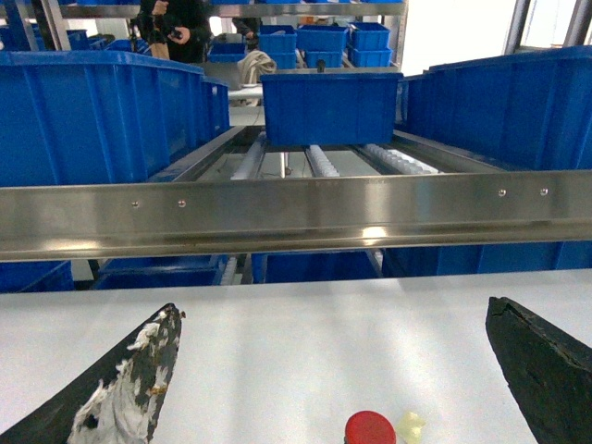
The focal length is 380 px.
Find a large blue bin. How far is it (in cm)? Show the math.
Location: (91, 116)
Edges: (101, 51), (101, 182)
Size in the image = 182 - 51 = 131 px
Actual size: about 15.2 cm
Distance = focal length * actual size / size in the image = 380 * 15.2 / 131 = 44.1 cm
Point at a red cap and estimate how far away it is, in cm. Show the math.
Location: (366, 427)
Edges: (345, 427), (392, 427)
Size in the image = 392 - 345 = 47 px
Actual size: about 3.7 cm
Distance = focal length * actual size / size in the image = 380 * 3.7 / 47 = 29.9 cm
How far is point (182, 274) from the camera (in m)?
1.058
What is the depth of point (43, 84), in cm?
41.2
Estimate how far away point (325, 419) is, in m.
0.374
